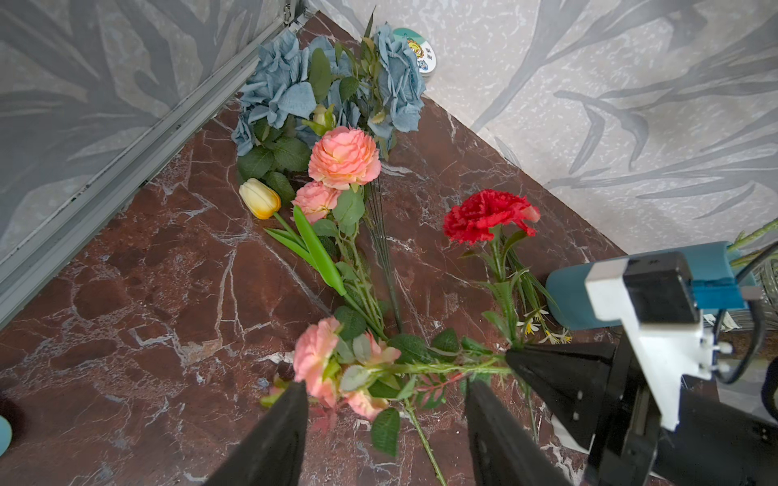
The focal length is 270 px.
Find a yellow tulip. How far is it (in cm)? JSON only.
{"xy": [260, 198], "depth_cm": 29.9}
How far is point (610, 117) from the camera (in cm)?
46.0
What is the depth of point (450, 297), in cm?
40.0
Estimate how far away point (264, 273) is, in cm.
30.5
